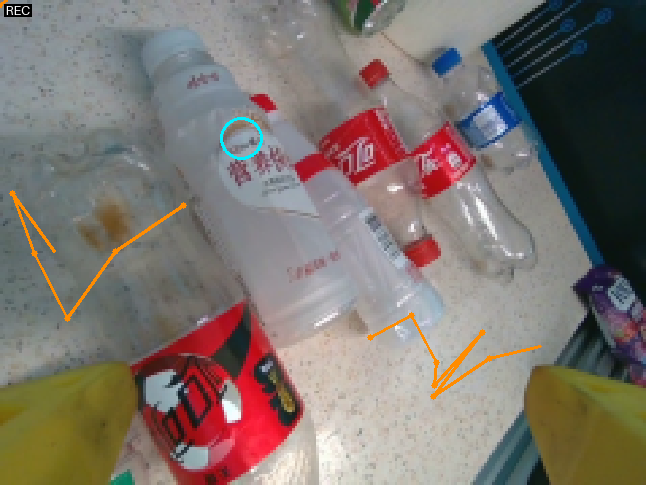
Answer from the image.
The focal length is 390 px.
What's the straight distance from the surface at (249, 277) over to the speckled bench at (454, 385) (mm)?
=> 227 millimetres
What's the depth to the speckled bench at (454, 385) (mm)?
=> 342 millimetres
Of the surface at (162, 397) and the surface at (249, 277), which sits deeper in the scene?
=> The surface at (249, 277)
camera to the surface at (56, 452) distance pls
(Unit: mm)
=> 68 millimetres
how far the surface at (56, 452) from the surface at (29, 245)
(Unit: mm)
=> 176 millimetres
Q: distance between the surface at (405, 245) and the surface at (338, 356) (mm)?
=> 101 millimetres
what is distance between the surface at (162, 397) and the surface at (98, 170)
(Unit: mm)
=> 116 millimetres
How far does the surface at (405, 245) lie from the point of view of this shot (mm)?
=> 315 millimetres
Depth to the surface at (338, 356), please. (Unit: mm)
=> 287 millimetres
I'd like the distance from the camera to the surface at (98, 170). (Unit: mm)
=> 197 millimetres
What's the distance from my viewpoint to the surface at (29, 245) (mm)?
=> 204 millimetres
